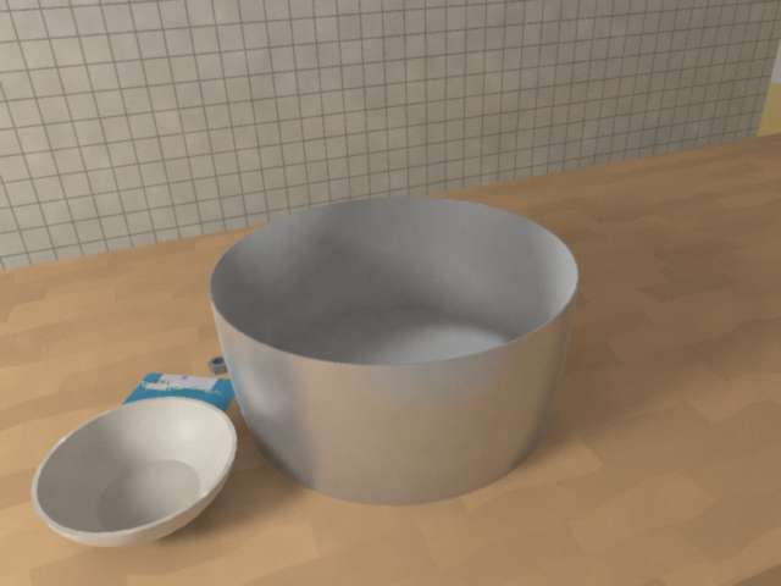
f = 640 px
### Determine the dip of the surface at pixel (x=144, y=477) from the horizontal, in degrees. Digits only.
0

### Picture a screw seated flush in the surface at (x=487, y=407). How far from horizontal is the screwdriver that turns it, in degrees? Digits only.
3

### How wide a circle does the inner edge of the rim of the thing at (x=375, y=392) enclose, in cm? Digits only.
25.6

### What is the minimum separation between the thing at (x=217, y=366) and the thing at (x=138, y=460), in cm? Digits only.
8.0

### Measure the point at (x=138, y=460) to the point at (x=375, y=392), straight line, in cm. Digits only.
20.0

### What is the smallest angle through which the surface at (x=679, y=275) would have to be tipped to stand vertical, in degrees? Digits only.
90

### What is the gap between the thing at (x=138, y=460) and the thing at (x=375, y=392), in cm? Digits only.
1.1

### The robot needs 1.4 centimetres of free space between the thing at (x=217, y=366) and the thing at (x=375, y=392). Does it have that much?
Yes

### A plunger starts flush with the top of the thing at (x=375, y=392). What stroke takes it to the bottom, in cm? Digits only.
11.1

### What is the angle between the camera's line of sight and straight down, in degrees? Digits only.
61

